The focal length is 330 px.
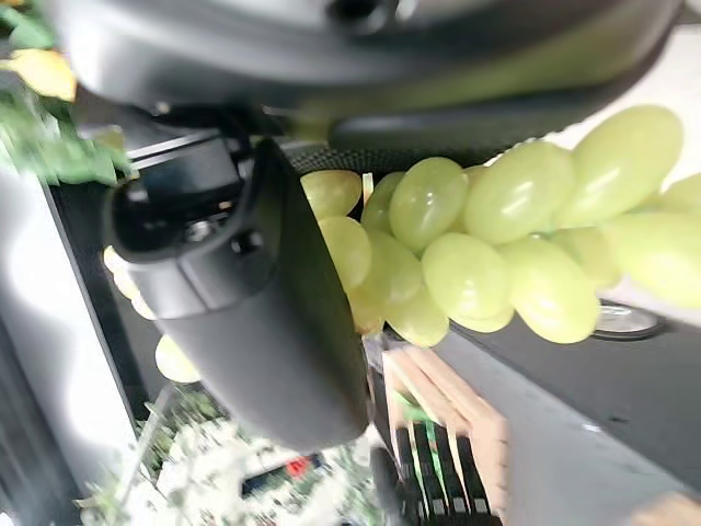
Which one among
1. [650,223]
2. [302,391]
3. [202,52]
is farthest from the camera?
[650,223]

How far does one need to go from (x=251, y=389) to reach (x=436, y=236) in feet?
0.24

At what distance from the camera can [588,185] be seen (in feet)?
0.29

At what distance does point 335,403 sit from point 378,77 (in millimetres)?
61

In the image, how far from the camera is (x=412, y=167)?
0.346 ft

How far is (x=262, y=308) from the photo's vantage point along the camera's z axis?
52 mm

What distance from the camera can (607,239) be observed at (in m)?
0.10

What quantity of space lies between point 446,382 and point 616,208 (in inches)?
32.52

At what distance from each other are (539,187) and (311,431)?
0.09 metres

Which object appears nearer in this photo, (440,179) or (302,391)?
(302,391)

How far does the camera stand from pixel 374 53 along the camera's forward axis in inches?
1.64

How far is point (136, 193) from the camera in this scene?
2.05 inches

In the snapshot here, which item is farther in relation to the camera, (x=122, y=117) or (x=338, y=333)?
(x=338, y=333)

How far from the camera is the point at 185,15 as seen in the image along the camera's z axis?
0.04 m

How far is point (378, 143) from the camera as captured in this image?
0.07 meters

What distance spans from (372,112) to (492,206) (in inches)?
2.31

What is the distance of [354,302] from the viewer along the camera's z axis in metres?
0.11

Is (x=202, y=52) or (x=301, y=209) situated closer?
(x=202, y=52)

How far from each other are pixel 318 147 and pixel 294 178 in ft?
0.11

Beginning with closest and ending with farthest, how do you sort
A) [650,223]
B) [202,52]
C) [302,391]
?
1. [202,52]
2. [302,391]
3. [650,223]

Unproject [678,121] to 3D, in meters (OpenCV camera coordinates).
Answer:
(0.087, -0.040, 0.084)

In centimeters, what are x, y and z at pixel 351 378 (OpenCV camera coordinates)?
(0.1, 2.4, 7.5)

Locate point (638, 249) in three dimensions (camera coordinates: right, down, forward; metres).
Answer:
(0.082, -0.007, 0.092)
